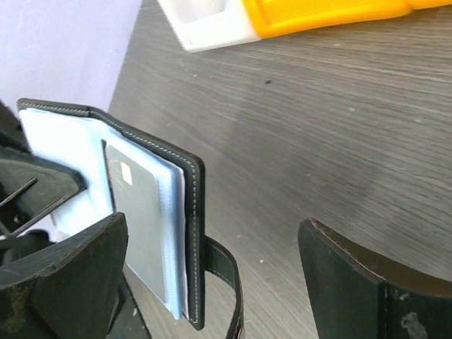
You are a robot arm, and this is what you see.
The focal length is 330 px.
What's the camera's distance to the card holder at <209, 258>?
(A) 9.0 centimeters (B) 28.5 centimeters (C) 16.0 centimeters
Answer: (C) 16.0 centimeters
